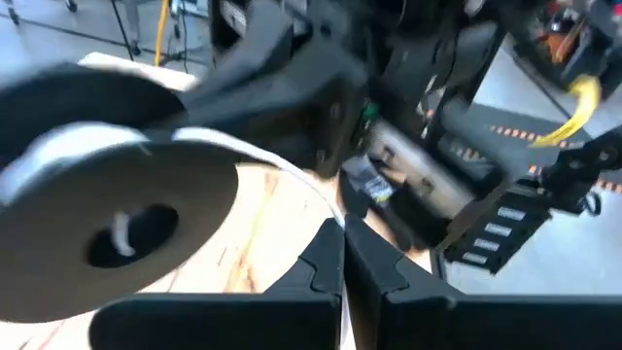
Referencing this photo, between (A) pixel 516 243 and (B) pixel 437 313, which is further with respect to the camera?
(A) pixel 516 243

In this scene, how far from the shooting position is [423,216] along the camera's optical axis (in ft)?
0.44

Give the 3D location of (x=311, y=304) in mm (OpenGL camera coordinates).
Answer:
(0, -14, -34)

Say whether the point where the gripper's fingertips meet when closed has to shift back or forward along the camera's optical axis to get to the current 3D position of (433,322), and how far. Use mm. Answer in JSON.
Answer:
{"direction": "back", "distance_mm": 66}

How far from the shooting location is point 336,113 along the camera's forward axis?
12.5cm

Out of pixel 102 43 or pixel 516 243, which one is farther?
pixel 102 43

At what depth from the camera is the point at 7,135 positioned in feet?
0.24

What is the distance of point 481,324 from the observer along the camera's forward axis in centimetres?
3.4

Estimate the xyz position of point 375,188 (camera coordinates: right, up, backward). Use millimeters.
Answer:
(97, -16, -491)

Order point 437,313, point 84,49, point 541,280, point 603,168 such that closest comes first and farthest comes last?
1. point 437,313
2. point 603,168
3. point 541,280
4. point 84,49

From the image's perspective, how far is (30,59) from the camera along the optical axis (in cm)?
218.8

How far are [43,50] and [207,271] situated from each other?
2951 millimetres

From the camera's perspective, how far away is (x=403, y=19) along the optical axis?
126 mm

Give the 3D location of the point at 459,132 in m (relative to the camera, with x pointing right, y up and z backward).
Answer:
(0.054, 0.017, -0.117)

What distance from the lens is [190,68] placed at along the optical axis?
2245 millimetres

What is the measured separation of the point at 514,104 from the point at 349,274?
3350mm

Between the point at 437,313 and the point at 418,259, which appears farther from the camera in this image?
the point at 418,259

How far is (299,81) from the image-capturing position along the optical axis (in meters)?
0.12

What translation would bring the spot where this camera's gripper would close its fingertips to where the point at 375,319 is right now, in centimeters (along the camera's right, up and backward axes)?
(0.3, -1.1, 4.2)

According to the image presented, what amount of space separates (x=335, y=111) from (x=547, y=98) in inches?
151.41

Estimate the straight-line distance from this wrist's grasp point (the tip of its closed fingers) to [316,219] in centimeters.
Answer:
33.6

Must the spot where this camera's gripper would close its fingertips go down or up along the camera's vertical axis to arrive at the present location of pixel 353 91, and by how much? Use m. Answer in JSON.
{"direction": "up", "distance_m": 0.052}

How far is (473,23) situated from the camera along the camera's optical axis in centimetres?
15.7

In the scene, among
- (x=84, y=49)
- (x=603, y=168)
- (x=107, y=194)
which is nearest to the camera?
(x=107, y=194)

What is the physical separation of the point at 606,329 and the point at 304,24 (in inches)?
5.43

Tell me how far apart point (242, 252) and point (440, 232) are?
0.30 meters

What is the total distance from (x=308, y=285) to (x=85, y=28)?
3535 millimetres
